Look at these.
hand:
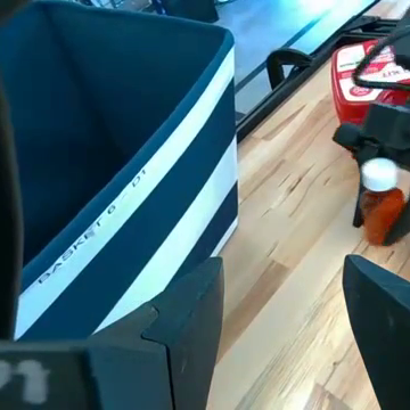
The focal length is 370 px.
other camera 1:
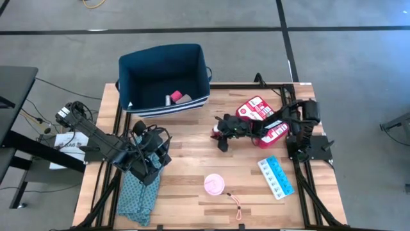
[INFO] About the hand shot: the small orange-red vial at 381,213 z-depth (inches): 15.7
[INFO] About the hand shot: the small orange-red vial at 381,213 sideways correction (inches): 5.0 right
